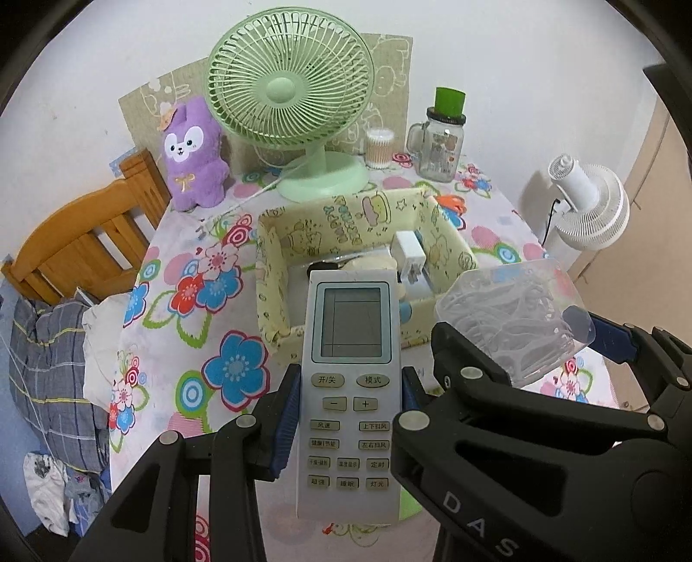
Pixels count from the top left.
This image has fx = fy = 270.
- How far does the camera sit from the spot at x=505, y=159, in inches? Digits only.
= 22.2
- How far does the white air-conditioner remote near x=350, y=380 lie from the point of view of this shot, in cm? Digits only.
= 10.7
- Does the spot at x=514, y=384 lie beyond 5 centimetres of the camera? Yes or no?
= yes
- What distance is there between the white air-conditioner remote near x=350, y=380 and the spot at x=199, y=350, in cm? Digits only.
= 25.5
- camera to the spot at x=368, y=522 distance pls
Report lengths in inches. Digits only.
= 3.4
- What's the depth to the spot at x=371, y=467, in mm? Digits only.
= 95
